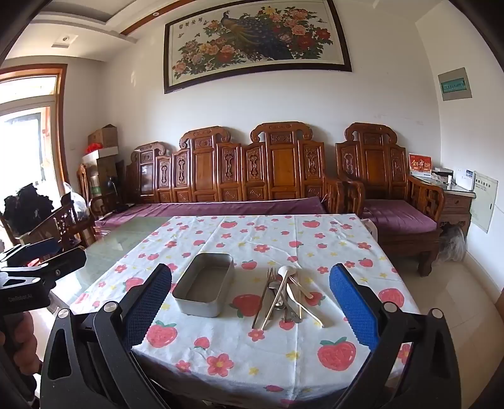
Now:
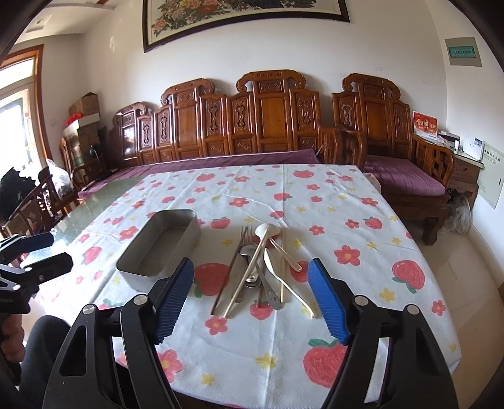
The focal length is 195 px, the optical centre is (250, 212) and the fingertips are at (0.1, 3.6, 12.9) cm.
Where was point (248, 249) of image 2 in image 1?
[273, 284]
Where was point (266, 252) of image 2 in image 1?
[288, 286]
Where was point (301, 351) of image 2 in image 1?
[315, 348]
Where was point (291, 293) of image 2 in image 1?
[306, 312]
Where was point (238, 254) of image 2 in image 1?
[267, 288]
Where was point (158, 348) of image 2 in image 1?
[213, 354]
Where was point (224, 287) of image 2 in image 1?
[259, 310]
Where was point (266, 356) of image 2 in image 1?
[292, 352]
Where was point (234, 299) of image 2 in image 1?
[267, 318]
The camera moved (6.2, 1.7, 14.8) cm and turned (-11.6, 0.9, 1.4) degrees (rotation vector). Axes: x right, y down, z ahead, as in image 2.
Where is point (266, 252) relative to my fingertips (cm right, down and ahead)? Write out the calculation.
In image 1: (288, 286)
Lens distortion: too large to triangulate
Estimated depth ~ 34.9 cm
Right of the camera ~ 2.7 cm
Down from the camera ~ 7.4 cm
From the fingertips = (right, down, depth) - fingertips = (2.7, 7.4, 34.9) - (0.1, 3.6, 12.9) = (2.6, 3.8, 22.0) cm
Is that point where the fingertips would close? no
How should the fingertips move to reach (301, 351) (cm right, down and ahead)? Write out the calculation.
In image 1: (315, 348)
Lens distortion: too large to triangulate
Estimated depth ~ 20.3 cm
Right of the camera ~ 6.8 cm
Down from the camera ~ 18.5 cm
From the fingertips = (right, down, depth) - fingertips = (6.8, 18.5, 20.3) - (0.1, 3.6, 12.9) = (6.7, 14.9, 7.4) cm
Is that point where the fingertips would close? no
